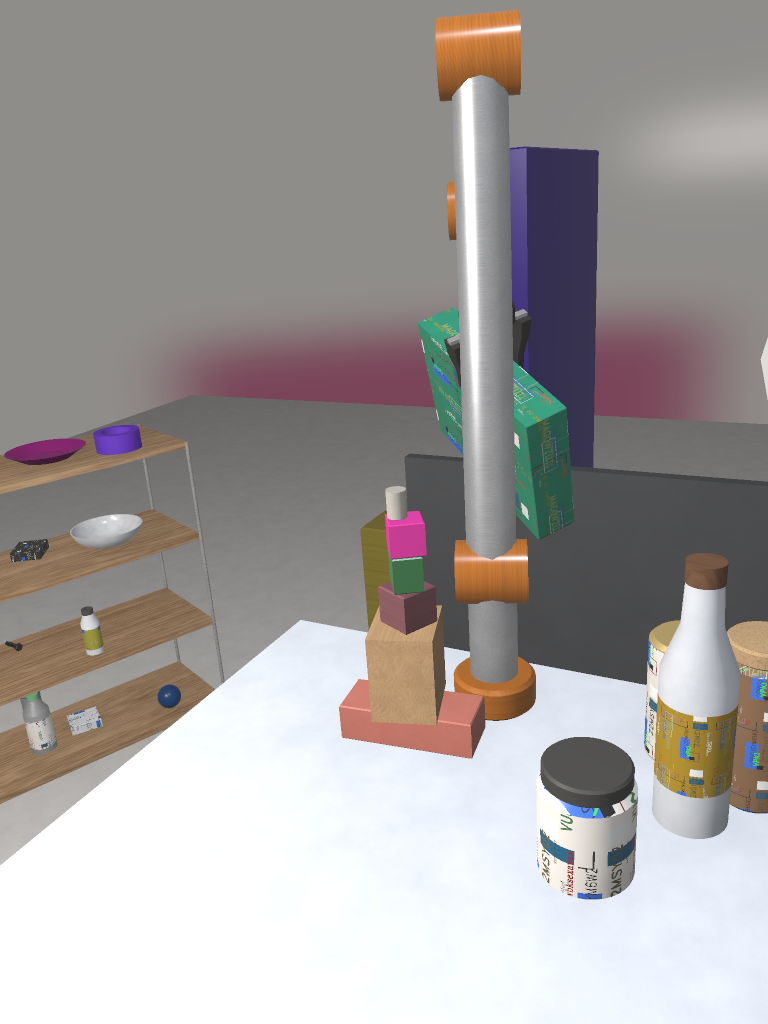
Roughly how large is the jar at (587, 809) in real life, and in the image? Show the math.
Real span ≈ 11.5 cm
Edge pixels: (587, 737), (587, 898)
Apparent span = 898 − 737 = 161 px
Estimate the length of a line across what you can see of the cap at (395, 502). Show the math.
Real span ≈ 2.9 cm
Edge pixels: (395, 486), (397, 519)
Apparent span = √((397 − 395)² + (519 − 486)²) = 33 px
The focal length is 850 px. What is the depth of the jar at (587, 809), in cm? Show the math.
Distance = focal length × real span / apparent span = 850 × 11.5 / 161 = 60.7 cm
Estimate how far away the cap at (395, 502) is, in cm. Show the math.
Distance = focal length × real span / apparent span = 850 × 2.9 / 33 = 74.7 cm
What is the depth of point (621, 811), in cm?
60.6
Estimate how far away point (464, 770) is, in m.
0.787
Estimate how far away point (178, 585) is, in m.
3.294
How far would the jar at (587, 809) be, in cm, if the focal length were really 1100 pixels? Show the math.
Distance = focal length × real span / apparent span = 1100 × 11.5 / 161 = 78.6 cm
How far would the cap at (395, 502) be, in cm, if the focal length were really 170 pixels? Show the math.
Distance = focal length × real span / apparent span = 170 × 2.9 / 33 = 14.9 cm
